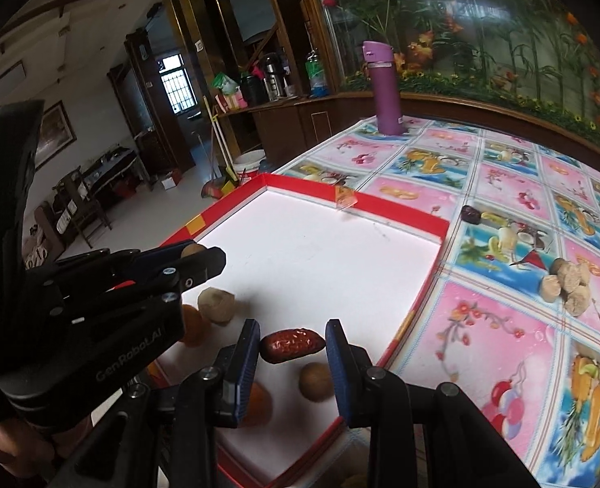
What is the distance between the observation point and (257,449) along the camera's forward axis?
115 millimetres

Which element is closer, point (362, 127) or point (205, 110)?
point (362, 127)

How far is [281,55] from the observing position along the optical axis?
1.47 m

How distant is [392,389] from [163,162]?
13.630ft

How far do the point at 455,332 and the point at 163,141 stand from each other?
12.784 ft

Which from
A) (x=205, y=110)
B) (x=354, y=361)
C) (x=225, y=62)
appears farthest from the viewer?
(x=205, y=110)

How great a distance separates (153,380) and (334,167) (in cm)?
38.5

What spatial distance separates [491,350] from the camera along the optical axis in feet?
0.43

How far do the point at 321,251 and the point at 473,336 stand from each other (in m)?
0.16

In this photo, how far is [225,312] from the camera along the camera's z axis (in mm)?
188

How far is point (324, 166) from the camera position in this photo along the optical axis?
1.343 ft

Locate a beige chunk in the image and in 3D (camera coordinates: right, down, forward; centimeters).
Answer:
(215,306), at (-6.5, 4.7, 18.0)

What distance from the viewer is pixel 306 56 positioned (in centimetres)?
118.1

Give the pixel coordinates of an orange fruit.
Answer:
(193,330)

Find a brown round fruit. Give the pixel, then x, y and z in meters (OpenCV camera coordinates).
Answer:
(315, 381), at (0.010, 0.083, 0.134)

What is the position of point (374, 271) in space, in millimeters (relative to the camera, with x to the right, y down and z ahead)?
(65, 23, 212)

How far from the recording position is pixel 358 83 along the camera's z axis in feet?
4.01

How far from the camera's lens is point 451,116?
953mm

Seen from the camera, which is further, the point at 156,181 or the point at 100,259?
the point at 156,181

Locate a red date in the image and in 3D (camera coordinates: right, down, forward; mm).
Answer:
(291,344), at (-4, 48, 113)

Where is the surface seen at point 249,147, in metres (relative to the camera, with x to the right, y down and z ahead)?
(-0.450, -0.876, 2.103)
